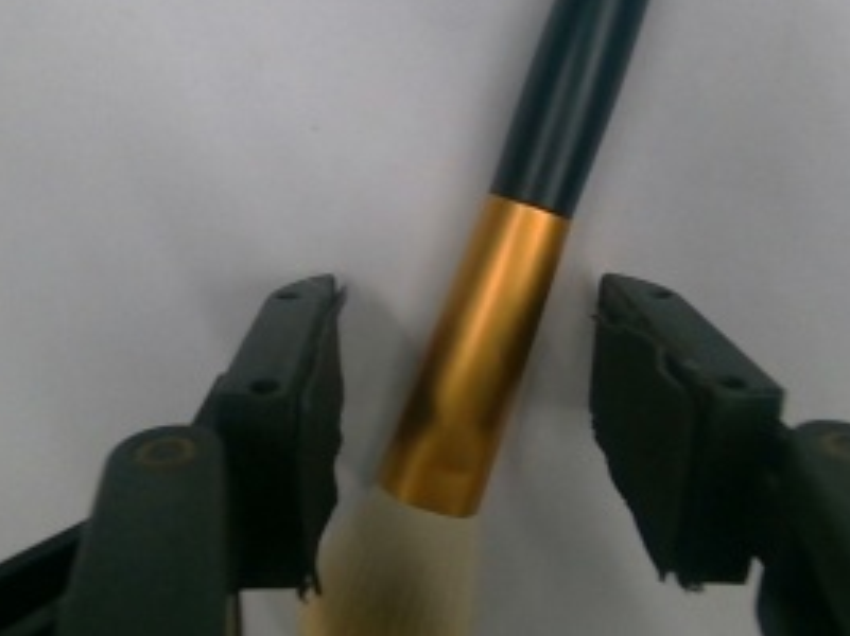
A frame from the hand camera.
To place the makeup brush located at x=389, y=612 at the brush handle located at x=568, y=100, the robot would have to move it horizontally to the right in the image.
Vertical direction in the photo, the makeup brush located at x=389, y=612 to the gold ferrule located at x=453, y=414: up.
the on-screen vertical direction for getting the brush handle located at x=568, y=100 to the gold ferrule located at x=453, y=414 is down
